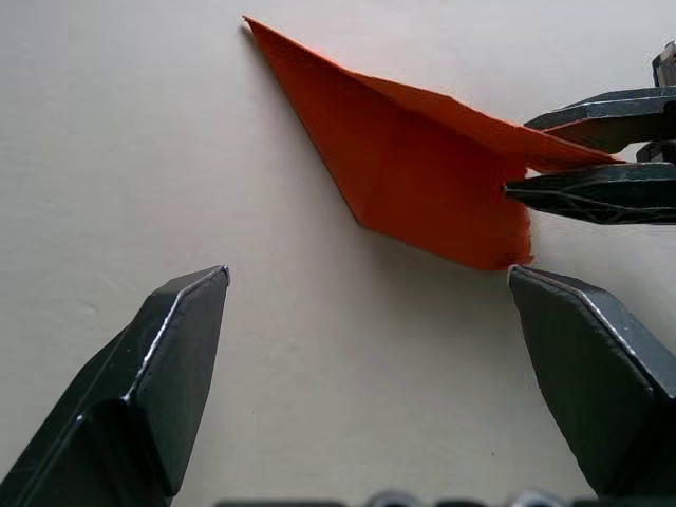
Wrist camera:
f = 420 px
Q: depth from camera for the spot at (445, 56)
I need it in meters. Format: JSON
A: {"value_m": 0.203}
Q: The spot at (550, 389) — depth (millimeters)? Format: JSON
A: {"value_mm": 84}
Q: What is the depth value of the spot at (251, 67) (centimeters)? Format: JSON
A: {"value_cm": 18.5}
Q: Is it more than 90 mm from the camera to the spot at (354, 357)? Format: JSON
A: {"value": true}
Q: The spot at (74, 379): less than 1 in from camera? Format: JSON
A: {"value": false}
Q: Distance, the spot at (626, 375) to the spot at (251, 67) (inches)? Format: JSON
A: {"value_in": 7.1}
